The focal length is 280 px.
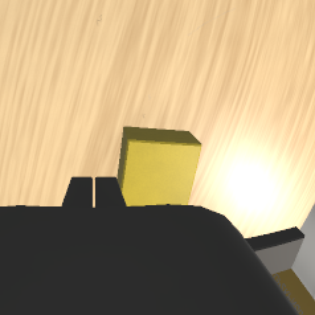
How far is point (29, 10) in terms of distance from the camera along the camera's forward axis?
0.418 ft

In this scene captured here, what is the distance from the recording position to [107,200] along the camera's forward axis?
0.093 m

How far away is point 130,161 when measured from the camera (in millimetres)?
149

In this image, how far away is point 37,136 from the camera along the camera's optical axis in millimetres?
158

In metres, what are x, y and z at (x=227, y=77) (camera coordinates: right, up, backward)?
(0.045, 0.048, -0.168)

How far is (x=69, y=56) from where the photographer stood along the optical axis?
0.470 ft

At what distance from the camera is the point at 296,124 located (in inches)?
7.67

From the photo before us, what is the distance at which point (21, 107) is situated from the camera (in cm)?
14.9

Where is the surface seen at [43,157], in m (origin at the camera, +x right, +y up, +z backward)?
(-0.071, -0.001, -0.164)

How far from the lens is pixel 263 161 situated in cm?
20.0

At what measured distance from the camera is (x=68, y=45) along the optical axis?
0.462 feet
